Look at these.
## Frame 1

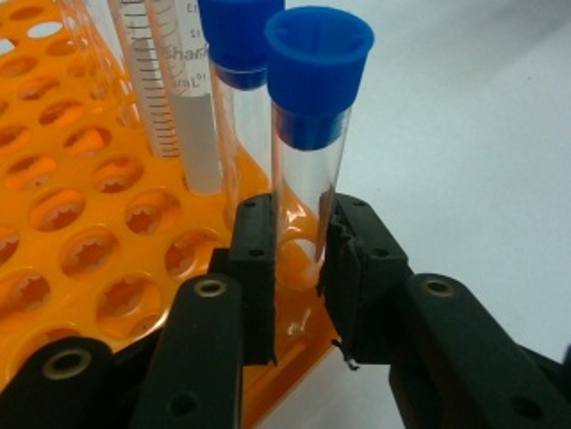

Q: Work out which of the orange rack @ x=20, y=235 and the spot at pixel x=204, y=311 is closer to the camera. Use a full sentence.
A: Between the orange rack @ x=20, y=235 and the spot at pixel x=204, y=311, the one more in the foreground is the spot at pixel x=204, y=311.
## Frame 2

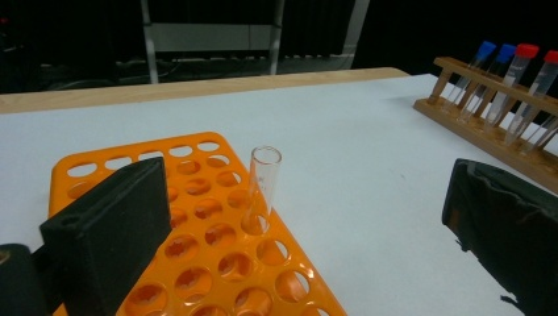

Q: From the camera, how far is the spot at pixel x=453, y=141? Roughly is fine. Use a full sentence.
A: The spot at pixel x=453, y=141 has a depth from the camera of 40 centimeters.
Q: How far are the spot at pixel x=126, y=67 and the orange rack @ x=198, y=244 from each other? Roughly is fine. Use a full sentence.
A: As the crow flies, the spot at pixel x=126, y=67 to the orange rack @ x=198, y=244 is 212 centimeters.
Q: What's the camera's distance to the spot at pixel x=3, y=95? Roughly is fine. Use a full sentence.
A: The estimated depth of the spot at pixel x=3, y=95 from the camera is 37 centimeters.
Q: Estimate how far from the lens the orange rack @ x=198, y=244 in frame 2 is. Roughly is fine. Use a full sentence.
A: Measured from the camera, the orange rack @ x=198, y=244 in frame 2 is 16 centimeters away.
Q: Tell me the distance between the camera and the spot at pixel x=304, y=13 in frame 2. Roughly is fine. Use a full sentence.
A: The depth of the spot at pixel x=304, y=13 in frame 2 is 229 centimeters.
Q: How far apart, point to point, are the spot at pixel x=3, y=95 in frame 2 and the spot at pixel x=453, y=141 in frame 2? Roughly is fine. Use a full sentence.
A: The spot at pixel x=453, y=141 in frame 2 lies at a distance from the spot at pixel x=3, y=95 in frame 2 of about 61 centimeters.
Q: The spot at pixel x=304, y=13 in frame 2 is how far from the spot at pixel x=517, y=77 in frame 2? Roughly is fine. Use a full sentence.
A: Measured in 3D, the distance from the spot at pixel x=517, y=77 in frame 2 to the spot at pixel x=304, y=13 in frame 2 is 221 centimeters.
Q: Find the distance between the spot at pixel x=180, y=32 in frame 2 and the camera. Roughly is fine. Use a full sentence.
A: Along the camera's viewing axis, the spot at pixel x=180, y=32 in frame 2 is 158 centimeters out.
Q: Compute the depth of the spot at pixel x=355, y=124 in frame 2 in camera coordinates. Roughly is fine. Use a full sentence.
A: The scene depth at the spot at pixel x=355, y=124 in frame 2 is 40 centimeters.
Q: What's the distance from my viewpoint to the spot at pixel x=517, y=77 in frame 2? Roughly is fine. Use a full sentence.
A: The depth of the spot at pixel x=517, y=77 in frame 2 is 36 centimeters.
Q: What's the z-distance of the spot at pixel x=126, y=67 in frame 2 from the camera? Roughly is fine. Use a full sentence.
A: The depth of the spot at pixel x=126, y=67 in frame 2 is 192 centimeters.
